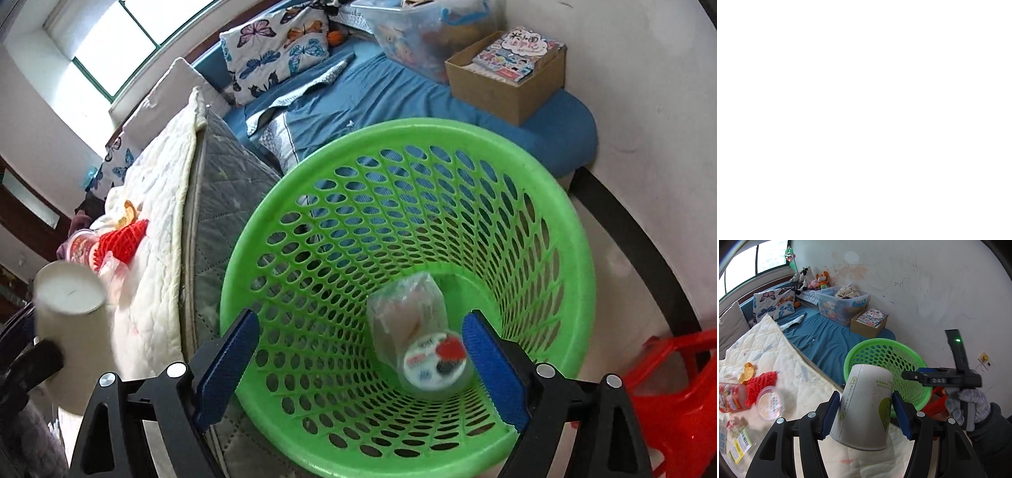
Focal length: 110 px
Check whether the distance from the camera to the spot at 837,316 is below 50 centimeters.
A: No
B: Yes
A
I want the one farther from the camera, the green basket at 865,346 or the white paper cup at 865,404.
A: the green basket
B: the white paper cup
A
closer one? the spot at 847,428 / the spot at 847,323
A: the spot at 847,428
B: the spot at 847,323
A
The spot at 849,310 farther than the spot at 958,364 by?
A: 30.8 centimeters
B: 130.9 centimeters
C: 14.9 centimeters
D: 63.5 centimeters
D
What's the distance to the spot at 919,323 from the camera position?
A: 36.5 centimeters
B: 75.3 centimeters
C: 17.7 centimeters
B
If I drew a straight line from the spot at 919,323 to the green basket at 865,346, how long would it be?
A: 28.4 centimeters
B: 12.9 centimeters
C: 137.3 centimeters
D: 62.4 centimeters
D
For this image, determine the depth of the spot at 770,367.
A: 21.5 centimeters
B: 12.0 centimeters
A
